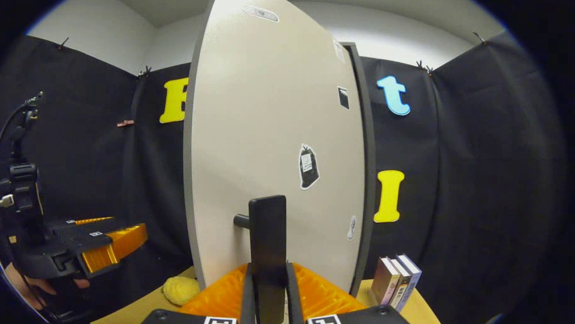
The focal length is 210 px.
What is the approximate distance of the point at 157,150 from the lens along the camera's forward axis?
0.812 meters

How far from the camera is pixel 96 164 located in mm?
632

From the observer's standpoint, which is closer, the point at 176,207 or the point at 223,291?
the point at 223,291

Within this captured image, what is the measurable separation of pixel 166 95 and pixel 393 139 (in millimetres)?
1101

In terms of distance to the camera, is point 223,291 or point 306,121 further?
point 306,121

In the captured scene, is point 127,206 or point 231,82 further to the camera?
point 127,206

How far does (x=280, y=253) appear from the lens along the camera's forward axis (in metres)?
0.117

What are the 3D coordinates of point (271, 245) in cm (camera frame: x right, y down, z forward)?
(-0.9, 5.7, 11.2)

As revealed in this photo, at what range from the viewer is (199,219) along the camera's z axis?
0.107 metres

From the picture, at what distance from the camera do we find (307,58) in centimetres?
21.1

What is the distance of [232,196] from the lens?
12.6 centimetres

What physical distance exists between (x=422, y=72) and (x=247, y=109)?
1.109m

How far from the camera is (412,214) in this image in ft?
2.546

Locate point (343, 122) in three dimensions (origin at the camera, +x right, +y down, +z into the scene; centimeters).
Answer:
(7.8, -6.2, 26.7)

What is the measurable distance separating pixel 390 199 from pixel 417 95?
585 millimetres

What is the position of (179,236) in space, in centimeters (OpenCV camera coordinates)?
(-51.0, 40.0, 79.2)

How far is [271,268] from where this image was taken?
0.360 ft

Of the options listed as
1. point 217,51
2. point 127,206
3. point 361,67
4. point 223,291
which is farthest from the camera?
point 127,206

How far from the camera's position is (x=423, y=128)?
2.552 feet

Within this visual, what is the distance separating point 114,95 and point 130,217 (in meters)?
0.761

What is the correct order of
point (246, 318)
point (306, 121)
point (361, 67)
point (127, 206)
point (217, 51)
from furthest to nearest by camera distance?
point (127, 206)
point (361, 67)
point (306, 121)
point (217, 51)
point (246, 318)

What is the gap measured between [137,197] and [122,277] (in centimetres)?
52.7

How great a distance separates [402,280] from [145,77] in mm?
1510
